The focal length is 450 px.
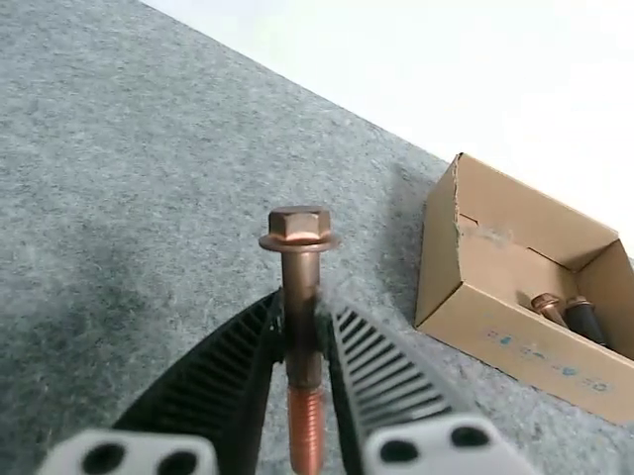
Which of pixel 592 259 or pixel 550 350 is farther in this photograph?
pixel 592 259

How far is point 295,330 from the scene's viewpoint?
0.386 ft

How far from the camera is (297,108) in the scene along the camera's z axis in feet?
1.36

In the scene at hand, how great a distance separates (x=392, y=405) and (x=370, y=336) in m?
0.02

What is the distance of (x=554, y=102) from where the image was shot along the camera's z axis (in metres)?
0.40

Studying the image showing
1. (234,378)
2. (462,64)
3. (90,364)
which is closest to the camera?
(234,378)

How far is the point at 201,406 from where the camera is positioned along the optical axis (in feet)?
0.29

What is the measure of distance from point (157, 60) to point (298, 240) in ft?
1.11

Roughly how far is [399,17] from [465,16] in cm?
5.4

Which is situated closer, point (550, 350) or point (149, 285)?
point (149, 285)

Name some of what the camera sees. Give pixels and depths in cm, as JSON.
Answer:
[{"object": "copper bolt", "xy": [299, 240], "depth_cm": 10.9}, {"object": "box", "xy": [510, 335], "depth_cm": 25.8}]

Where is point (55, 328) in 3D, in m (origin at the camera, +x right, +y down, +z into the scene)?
(-0.114, 0.039, 0.196)

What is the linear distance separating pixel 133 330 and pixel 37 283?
0.160 ft

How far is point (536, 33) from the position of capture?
14.61 inches

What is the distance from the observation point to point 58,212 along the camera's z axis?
0.24m

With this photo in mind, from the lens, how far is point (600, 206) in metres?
0.44

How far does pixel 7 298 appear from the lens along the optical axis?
0.20 metres

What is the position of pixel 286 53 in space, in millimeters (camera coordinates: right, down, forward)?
(-29, -178, 435)
